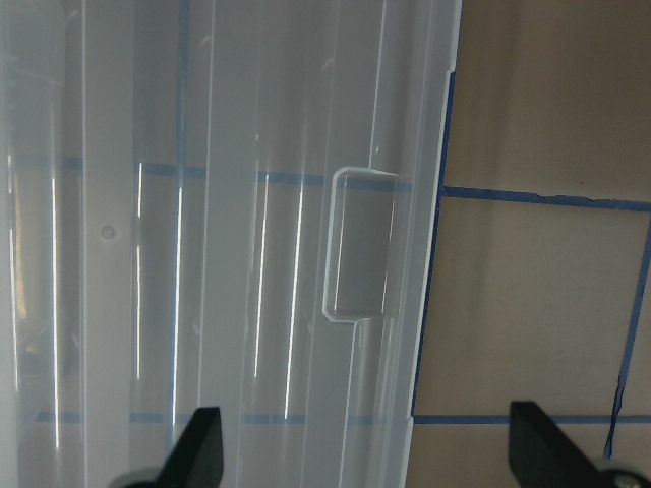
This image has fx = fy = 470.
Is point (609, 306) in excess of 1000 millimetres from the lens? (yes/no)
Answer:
no
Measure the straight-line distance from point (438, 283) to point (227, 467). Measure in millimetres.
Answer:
I get 279 millimetres.
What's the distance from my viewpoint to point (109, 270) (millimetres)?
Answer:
Depth: 404 millimetres.
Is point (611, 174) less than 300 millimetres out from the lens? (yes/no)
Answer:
no
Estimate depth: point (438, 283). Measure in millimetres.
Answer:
473 millimetres or so.
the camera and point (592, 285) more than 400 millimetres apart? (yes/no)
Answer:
yes
